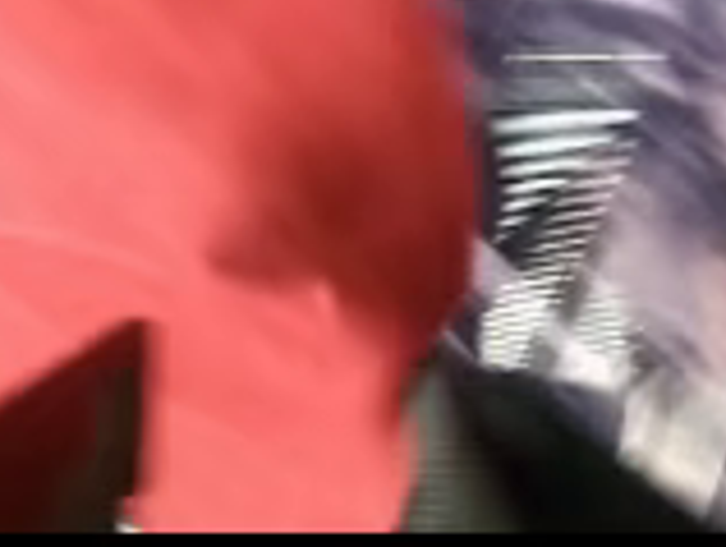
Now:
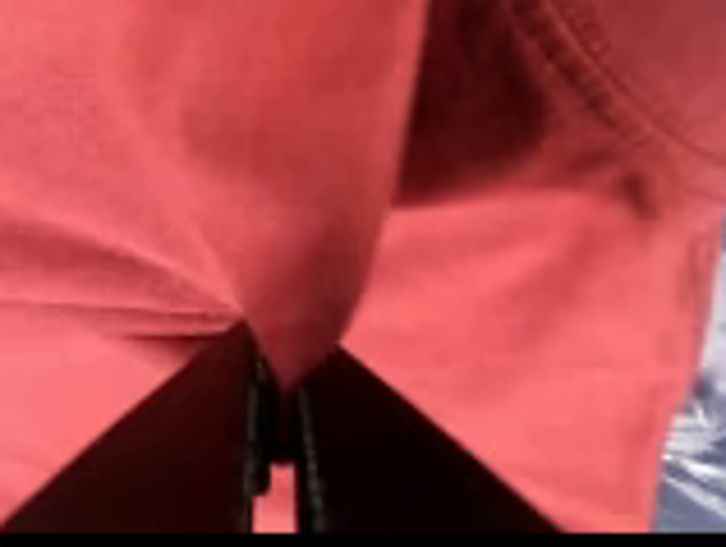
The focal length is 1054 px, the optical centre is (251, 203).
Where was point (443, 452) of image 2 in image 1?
on the gripper
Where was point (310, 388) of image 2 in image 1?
on the gripper
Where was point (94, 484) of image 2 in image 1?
on the gripper
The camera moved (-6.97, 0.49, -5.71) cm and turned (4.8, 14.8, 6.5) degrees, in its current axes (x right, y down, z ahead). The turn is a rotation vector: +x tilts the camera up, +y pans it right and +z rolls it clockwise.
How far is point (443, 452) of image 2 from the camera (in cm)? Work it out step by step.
Same point in image 1: it moves with the camera, so can't triangulate
Estimated depth ≈ 11.6 cm
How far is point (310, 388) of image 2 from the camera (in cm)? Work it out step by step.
Same point in image 1: it moves with the camera, so can't triangulate
Estimated depth ≈ 13.6 cm
